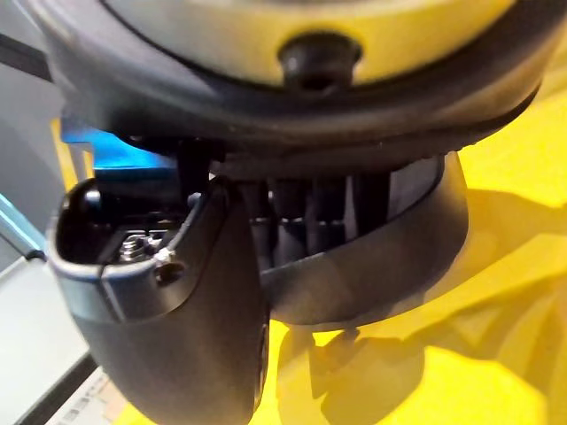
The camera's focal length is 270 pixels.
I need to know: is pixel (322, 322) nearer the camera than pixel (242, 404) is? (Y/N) N
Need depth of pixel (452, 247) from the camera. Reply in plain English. Pixel (452, 247) lies at roughly 10.6 cm from the camera.
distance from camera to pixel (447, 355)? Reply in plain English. Measured from the camera, pixel (447, 355) is 8.6 cm away.
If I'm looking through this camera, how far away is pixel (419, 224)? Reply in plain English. The camera sees pixel (419, 224) at a depth of 10.1 cm.
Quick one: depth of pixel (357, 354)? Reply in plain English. From the lens, pixel (357, 354) is about 10.6 cm away.
